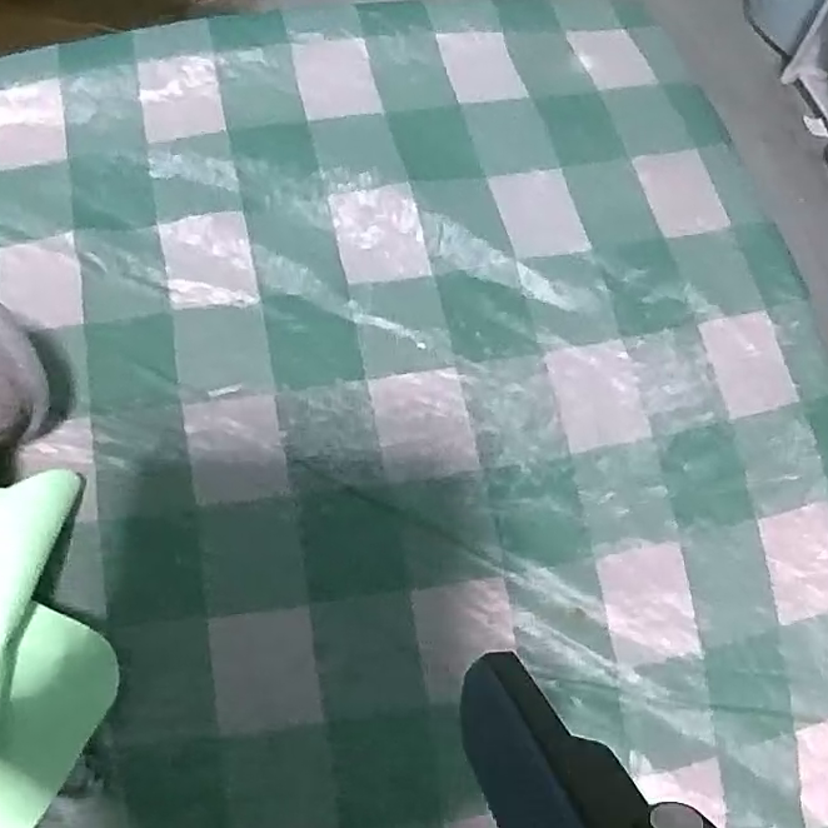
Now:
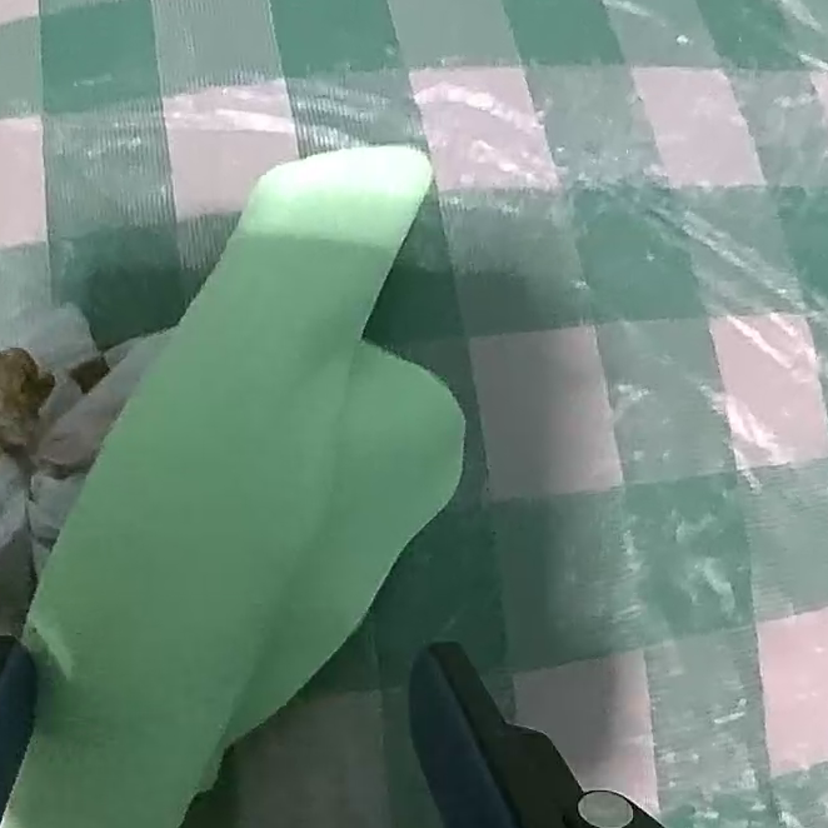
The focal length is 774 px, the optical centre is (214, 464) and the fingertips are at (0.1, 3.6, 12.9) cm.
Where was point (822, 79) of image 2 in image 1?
[556, 357]
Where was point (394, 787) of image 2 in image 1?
out of view
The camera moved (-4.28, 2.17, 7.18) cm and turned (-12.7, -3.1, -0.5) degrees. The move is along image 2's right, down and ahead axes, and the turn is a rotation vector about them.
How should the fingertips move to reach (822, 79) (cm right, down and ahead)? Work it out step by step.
Same point in image 1: (556, 357)
Lens distortion: too large to triangulate
Depth by eye ≈ 14.3 cm
Right of the camera ≈ 16.7 cm
Down from the camera ≈ -10.6 cm
Offset = (right, down, depth) - fingertips = (16.7, -10.6, 14.3) - (0.1, 3.6, 12.9) = (16.6, -14.2, 1.4) cm
Between the fingers? no
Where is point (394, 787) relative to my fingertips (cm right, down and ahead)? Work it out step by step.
Same point in image 1: out of view, so can't triangulate
Depth by eye ≈ 13.7 cm
Right of the camera ≈ 3.5 cm
Down from the camera ≈ 6.2 cm
Offset = (right, down, depth) - fingertips = (3.5, 6.2, 13.7) - (0.1, 3.6, 12.9) = (3.4, 2.6, 0.8) cm
Between the fingers? no
